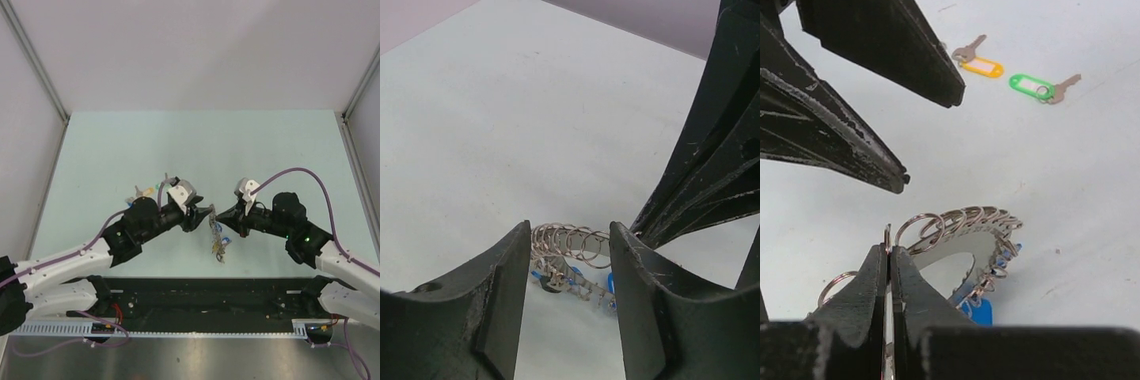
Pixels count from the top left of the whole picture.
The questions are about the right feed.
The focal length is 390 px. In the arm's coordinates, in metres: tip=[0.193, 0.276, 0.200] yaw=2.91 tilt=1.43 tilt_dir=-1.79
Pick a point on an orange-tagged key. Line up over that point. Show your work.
Orange-tagged key: pixel (977, 64)
Where the gripper would land: (916, 351)
Offset right in the image ~ 0.082 m
Offset up in the image ~ 0.303 m
Image right, in the arm's axes = (cos(yaw), sin(yaw)) = (cos(2.91), sin(2.91)) = (-0.973, 0.230)
Image up, in the arm's axes = (-sin(yaw), cos(yaw)) = (-0.230, -0.973)
Move = offset right * image right + offset up * image up = 0.082 * (-0.973, 0.230) + 0.303 * (-0.230, -0.973) = (-0.149, -0.276) m
New position = tip + move = (0.193, 0.276) + (-0.149, -0.276) = (0.044, 0.000) m
Distance to move = sqrt((-0.149)**2 + (-0.276)**2) = 0.314 m
Lined up before the move (within 0.02 m)? 0.314 >= 0.02, so no
